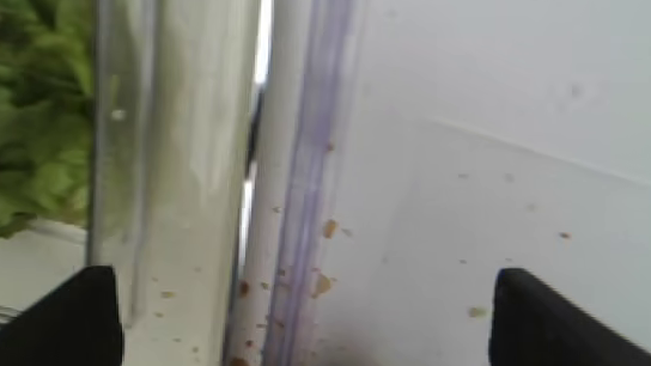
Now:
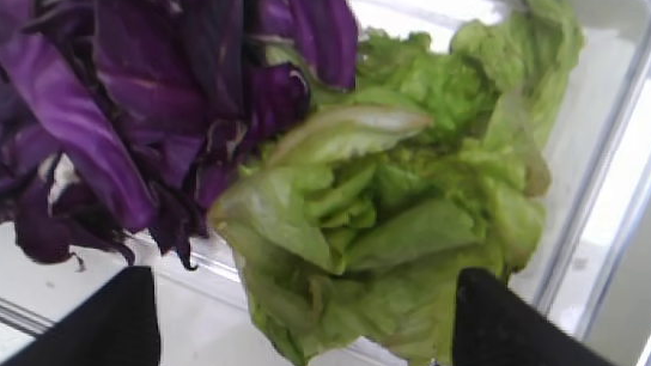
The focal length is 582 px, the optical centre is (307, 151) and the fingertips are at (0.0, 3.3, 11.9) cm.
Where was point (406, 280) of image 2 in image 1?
[58, 161]
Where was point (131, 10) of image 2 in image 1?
out of view
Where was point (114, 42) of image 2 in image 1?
out of view
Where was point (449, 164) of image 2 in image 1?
[34, 51]
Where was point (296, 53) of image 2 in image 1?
out of view
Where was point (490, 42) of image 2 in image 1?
out of view
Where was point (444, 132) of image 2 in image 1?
[31, 23]
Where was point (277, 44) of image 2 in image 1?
out of view
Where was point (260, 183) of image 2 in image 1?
out of view
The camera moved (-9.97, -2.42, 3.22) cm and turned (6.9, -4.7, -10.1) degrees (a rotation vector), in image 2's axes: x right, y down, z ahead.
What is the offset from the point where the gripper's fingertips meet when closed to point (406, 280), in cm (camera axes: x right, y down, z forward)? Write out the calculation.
Same point in image 1: (58, 161)
Lens distortion: small
Without the rotation = (58, 161) rotated by (-6.9, 4.7, 10.1) degrees = (107, 191)
Disparity in x = 107 - 406 = -299 px
Pixels from centre = 107 - 307 = -200 px
Depth = (focal length · move right - pixels from centre · move ahead) / disparity = (582 · (-9.97) - (-200) · 3.22) / (-299) = (-5802.54 - (-644)) / (-299) = -5158.54 / (-299) = 17.3 cm
Right of the camera = (x - centre x) · depth / focal length = (406 - 307) · 17.3 / 582 = 2.9 cm
Down from the camera = (y - centre y) · depth / focal length = (280 - 151) · 17.3 / 582 = 3.8 cm
From the fingertips = (right, down, depth) - fingertips = (2.9, 3.8, 17.3) - (0.0, 3.3, 11.9) = (2.9, 0.5, 5.4) cm
Between the fingers? no
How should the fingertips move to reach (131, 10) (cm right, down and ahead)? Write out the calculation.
Same point in image 1: out of view, so can't triangulate
Depth by eye ≈ 17.1 cm
Right of the camera = (x - centre x) · depth / focal length = (131 - 307) · 17.1 / 582 = -5.2 cm
Down from the camera = (y - centre y) · depth / focal length = (10 - 151) · 17.1 / 582 = -4.1 cm
From the fingertips = (right, down, depth) - fingertips = (-5.2, -4.1, 17.1) - (0.0, 3.3, 11.9) = (-5.2, -7.4, 5.2) cm
Between the fingers? no
